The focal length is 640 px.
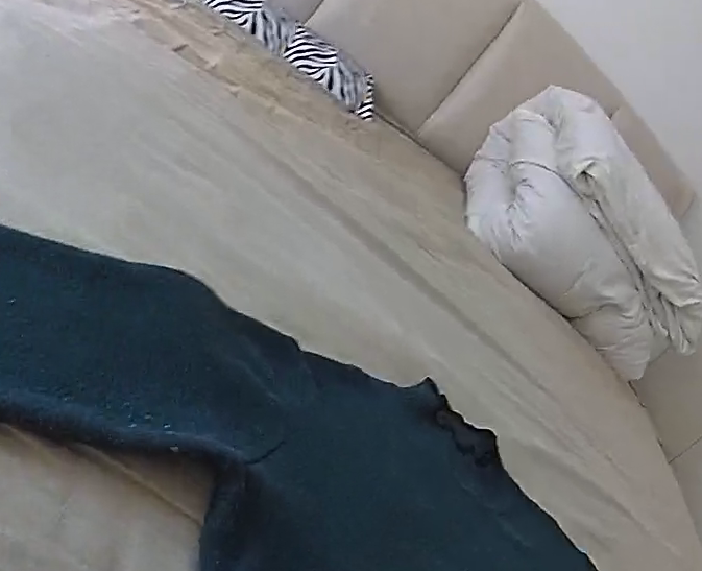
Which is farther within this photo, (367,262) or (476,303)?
(476,303)

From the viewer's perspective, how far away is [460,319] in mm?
848

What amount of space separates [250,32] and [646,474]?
1316mm

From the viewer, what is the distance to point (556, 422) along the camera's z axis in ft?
2.81

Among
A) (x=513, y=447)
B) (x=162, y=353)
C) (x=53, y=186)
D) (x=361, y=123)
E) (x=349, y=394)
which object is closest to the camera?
(x=162, y=353)

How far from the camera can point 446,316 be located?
32.10 inches

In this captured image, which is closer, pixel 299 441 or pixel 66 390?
pixel 66 390

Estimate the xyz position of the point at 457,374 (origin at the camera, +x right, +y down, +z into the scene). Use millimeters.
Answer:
(116, 90, 679)

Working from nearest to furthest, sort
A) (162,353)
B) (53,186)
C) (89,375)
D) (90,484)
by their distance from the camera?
(90,484), (89,375), (162,353), (53,186)

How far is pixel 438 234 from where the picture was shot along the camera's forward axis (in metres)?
1.18

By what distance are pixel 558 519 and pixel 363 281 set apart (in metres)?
0.32

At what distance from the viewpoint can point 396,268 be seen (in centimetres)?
79.8

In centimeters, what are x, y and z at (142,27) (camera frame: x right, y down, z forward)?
(-29.4, -41.4, 90.6)

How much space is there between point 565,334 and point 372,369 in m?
0.94

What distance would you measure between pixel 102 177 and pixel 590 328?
1.32m

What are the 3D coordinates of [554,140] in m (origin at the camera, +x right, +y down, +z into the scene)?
(0.528, -0.375, 1.543)

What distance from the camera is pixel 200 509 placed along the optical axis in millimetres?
273

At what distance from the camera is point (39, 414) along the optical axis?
233 mm

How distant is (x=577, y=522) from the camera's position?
0.66 metres

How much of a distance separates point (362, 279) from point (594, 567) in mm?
391

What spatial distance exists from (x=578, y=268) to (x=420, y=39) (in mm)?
860

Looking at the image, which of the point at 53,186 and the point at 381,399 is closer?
the point at 53,186

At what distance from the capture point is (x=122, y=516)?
0.24 m
